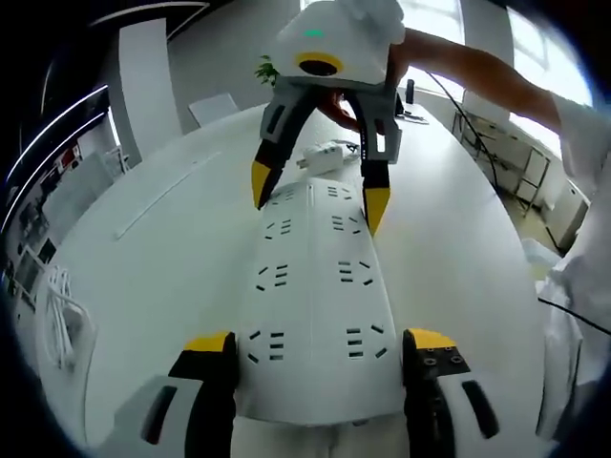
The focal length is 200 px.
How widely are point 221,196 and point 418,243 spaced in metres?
0.249

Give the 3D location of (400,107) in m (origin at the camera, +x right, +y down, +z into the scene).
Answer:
(0.071, -0.109, 0.128)

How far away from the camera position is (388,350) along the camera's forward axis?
0.285 feet

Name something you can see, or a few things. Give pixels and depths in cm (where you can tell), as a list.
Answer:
- wide white power strip (310,286): 11.0 cm
- cable coil (62,305)
- white desk (171,248): 18.9 cm
- small white charger (325,157): 25.9 cm

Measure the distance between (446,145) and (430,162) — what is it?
18.5cm

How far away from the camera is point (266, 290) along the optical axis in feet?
0.370

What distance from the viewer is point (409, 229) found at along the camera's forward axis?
18.6 centimetres

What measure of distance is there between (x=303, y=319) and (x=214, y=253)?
0.127 m

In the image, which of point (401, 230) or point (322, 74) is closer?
point (322, 74)

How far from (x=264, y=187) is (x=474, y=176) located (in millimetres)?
365

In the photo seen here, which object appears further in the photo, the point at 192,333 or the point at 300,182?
the point at 300,182

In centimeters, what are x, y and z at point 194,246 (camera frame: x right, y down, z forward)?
(-12.8, 0.7, 18.8)

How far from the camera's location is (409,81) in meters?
1.067

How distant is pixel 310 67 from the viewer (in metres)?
0.089

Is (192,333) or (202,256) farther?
(202,256)

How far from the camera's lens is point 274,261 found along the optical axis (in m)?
0.127

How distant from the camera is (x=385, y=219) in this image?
19.8 centimetres

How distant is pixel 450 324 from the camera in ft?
0.376
